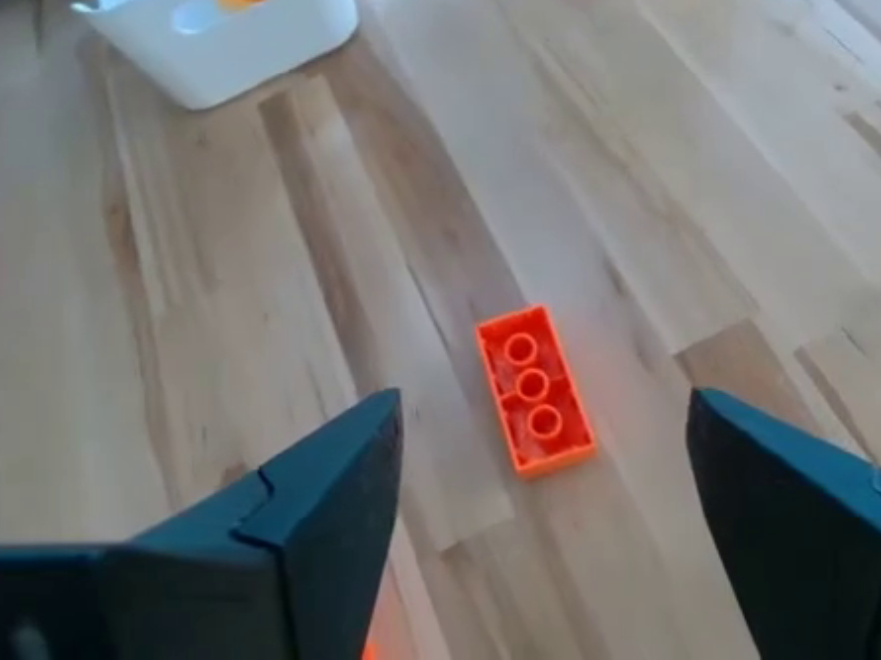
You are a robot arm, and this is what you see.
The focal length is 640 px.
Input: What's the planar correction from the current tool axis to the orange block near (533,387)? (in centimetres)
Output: Right: 0.6 cm, then down: 6.8 cm.
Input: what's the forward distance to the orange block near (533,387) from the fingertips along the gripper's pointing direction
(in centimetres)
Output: About 13.8 cm.
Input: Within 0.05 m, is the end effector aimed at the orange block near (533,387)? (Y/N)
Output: N.
